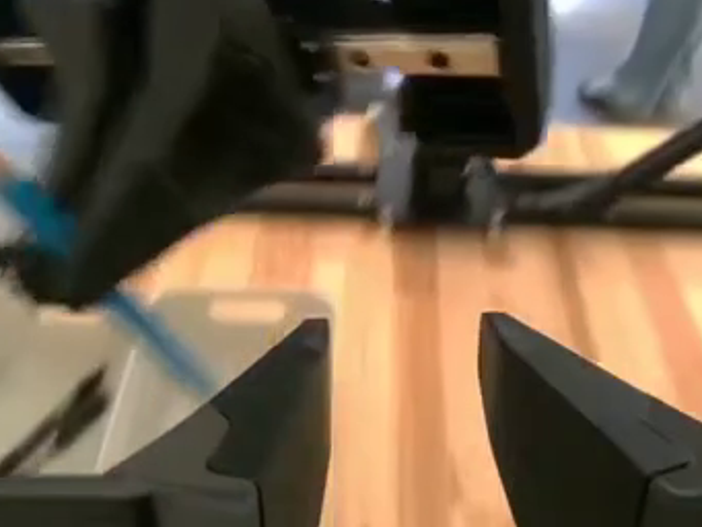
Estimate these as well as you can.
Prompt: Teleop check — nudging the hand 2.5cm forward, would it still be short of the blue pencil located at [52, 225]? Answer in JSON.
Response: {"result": true}

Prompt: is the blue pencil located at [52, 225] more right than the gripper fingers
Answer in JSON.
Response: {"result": false}

